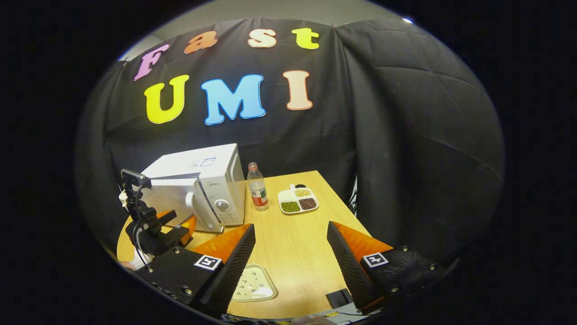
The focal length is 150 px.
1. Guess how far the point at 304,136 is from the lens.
83.4cm.
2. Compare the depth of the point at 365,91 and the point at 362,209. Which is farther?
The point at 362,209.
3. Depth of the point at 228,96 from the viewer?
64.6cm.
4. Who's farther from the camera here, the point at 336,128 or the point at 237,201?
The point at 336,128.
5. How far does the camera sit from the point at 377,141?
66.8cm.
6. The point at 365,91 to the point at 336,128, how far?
33.5cm.
